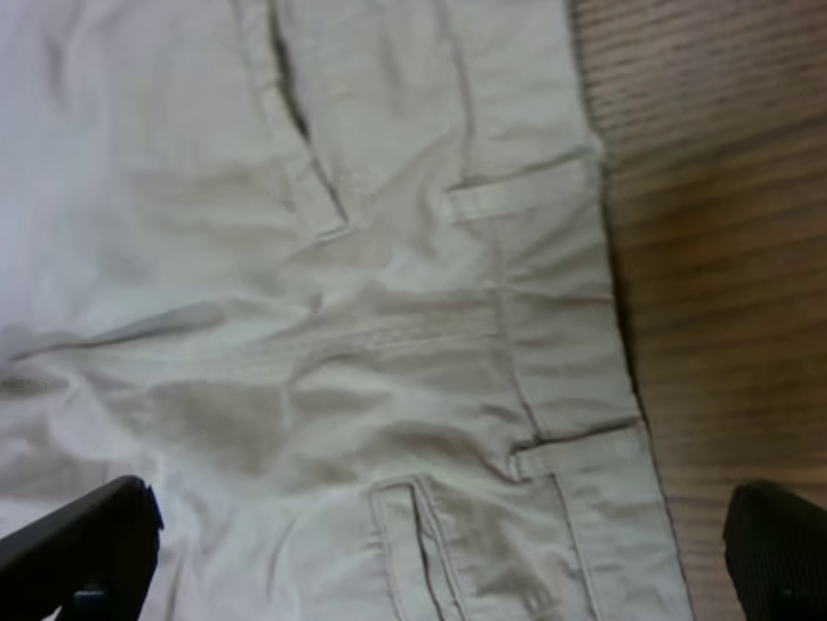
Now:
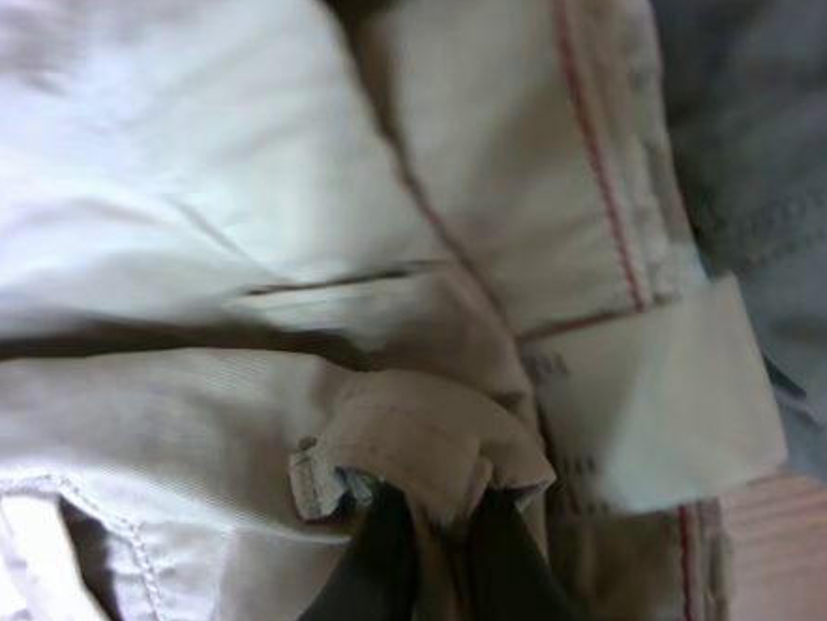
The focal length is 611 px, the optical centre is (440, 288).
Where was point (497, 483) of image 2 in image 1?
on the gripper
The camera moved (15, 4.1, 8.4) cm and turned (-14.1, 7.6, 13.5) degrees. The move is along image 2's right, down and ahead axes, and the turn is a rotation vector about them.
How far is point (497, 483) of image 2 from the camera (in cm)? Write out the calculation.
Match in image 1: it moves with the camera, so can't triangulate
Depth ≈ 9.9 cm
